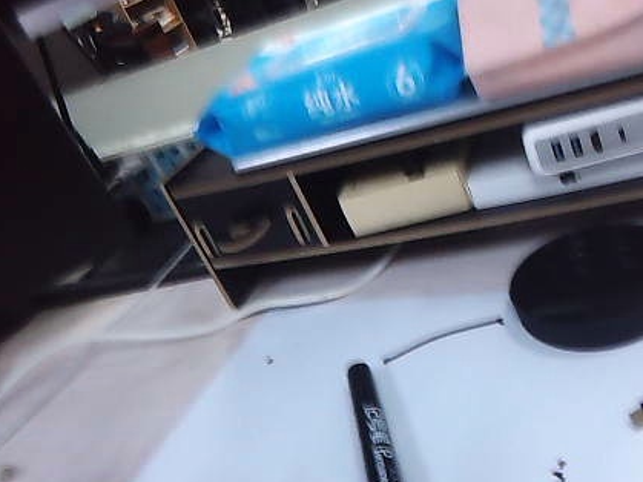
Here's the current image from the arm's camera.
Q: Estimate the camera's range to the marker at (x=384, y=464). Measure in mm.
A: 342 mm.
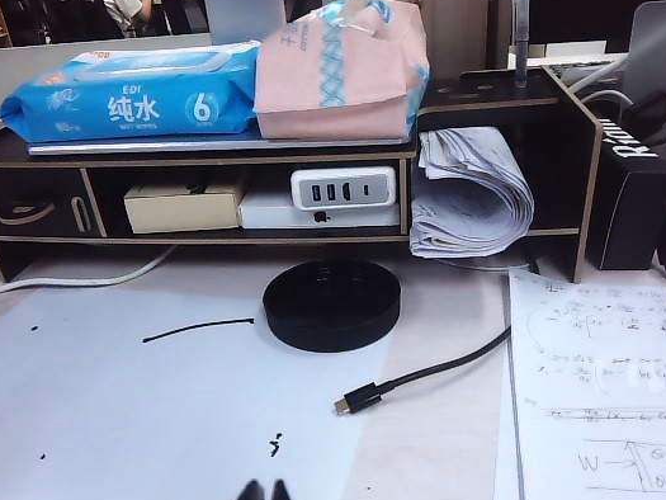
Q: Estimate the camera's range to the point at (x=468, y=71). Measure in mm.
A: 618 mm.
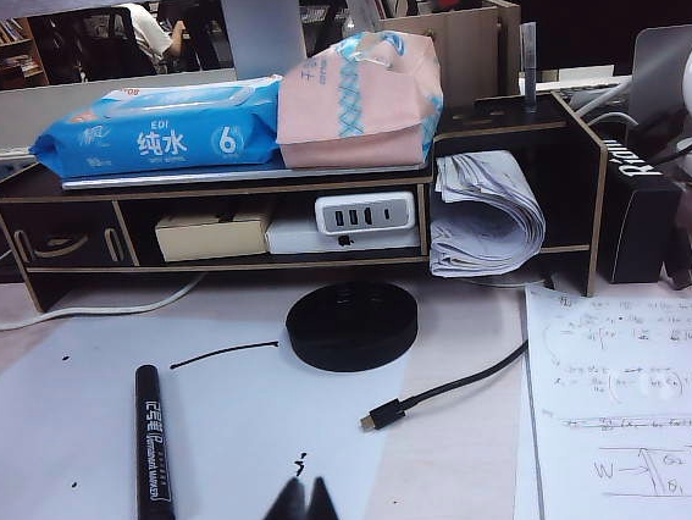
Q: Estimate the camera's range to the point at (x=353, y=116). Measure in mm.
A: 402 mm.
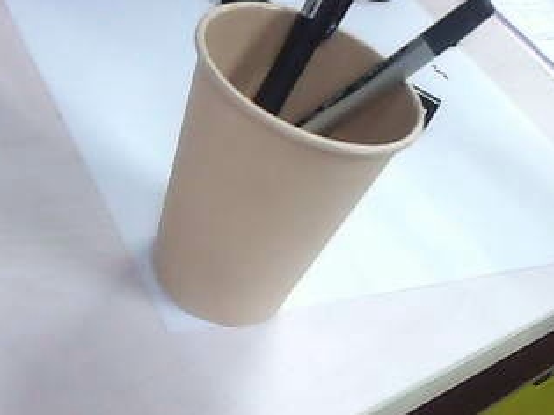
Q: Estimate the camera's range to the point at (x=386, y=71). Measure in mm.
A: 242 mm.
